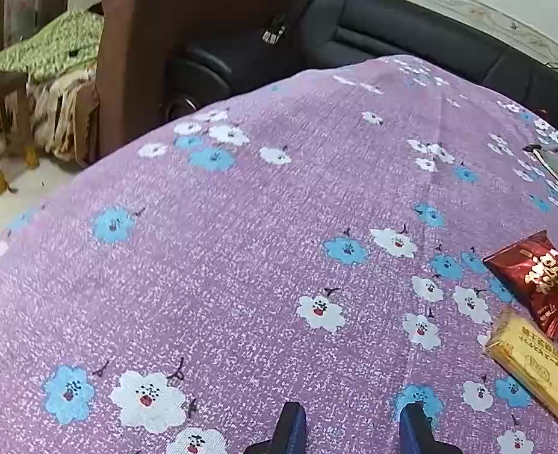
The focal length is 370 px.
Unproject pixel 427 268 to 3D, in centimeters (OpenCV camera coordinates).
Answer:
(8.3, 2.1, 19.5)

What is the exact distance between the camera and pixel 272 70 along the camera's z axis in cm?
129.5

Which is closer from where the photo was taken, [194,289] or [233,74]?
[194,289]

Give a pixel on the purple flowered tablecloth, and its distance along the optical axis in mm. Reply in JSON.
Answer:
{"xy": [268, 262], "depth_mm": 173}

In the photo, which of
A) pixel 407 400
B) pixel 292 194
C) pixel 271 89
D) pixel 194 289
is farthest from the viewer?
pixel 271 89

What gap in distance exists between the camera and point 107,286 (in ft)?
0.47

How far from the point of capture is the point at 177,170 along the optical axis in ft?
0.69

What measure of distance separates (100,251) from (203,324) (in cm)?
6.3

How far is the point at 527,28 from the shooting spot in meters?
1.20

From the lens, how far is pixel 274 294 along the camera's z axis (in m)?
0.16

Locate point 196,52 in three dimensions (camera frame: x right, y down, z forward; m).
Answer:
(-0.306, -0.619, 1.173)

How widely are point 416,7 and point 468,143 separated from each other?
1329 mm

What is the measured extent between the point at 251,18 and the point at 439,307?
155.5 centimetres

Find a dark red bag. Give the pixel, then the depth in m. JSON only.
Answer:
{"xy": [534, 274], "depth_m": 0.182}

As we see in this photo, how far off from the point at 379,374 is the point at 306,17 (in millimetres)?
1623

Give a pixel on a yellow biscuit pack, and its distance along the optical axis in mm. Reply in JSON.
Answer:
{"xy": [540, 371], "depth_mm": 139}

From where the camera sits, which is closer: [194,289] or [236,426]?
[236,426]

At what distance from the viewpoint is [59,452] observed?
0.293 feet

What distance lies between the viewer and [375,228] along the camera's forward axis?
8.29 inches

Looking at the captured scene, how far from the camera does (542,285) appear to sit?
0.18 metres
